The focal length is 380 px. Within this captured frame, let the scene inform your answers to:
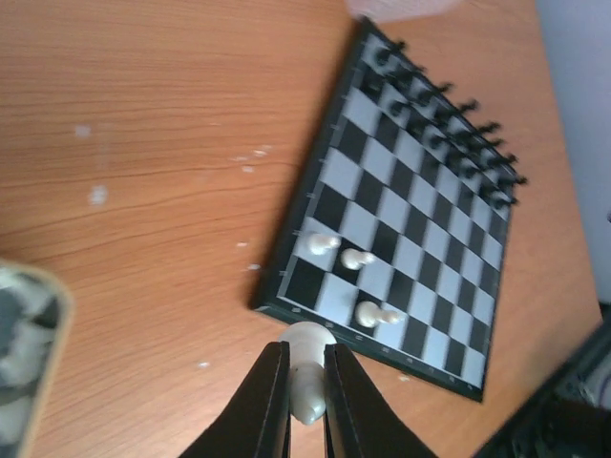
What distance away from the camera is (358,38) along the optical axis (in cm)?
33.3

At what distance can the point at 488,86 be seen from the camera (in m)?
0.483

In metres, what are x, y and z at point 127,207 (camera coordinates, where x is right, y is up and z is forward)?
(-0.106, 0.014, 0.224)

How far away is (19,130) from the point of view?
0.650 ft

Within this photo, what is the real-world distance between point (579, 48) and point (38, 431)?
2.731ft

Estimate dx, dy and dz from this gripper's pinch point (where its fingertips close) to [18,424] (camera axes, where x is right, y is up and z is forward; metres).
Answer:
(-0.129, -0.052, 0.071)

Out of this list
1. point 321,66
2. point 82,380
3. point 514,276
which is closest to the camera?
point 82,380

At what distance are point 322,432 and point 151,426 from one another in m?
0.129

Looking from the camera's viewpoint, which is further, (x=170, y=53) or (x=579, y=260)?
(x=579, y=260)

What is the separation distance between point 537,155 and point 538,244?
13.5cm

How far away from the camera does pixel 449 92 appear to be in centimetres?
43.0

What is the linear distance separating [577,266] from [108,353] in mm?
658

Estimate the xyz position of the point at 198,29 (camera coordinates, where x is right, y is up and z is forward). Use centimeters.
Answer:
(-7.4, 14.2, 26.2)

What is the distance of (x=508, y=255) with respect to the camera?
0.468m

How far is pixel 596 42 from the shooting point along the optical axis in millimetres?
593

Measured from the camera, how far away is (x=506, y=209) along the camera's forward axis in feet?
1.458

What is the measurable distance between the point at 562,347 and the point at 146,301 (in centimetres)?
56.8

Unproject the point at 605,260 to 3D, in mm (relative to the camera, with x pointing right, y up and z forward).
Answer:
(528, -54, 643)

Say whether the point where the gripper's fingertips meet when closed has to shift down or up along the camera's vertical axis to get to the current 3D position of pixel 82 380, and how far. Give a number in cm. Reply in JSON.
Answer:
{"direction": "down", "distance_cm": 4.7}

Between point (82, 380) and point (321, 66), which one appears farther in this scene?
point (321, 66)

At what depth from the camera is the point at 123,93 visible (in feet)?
0.755

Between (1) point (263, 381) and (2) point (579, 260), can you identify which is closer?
(1) point (263, 381)

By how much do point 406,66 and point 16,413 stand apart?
391mm

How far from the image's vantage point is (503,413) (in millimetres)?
425

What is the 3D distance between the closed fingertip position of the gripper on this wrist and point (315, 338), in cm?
1.2

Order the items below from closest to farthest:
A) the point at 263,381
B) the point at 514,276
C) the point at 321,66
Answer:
the point at 263,381 < the point at 321,66 < the point at 514,276

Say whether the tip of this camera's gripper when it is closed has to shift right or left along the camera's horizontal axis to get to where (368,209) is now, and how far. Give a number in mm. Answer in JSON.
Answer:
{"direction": "right", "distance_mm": 55}
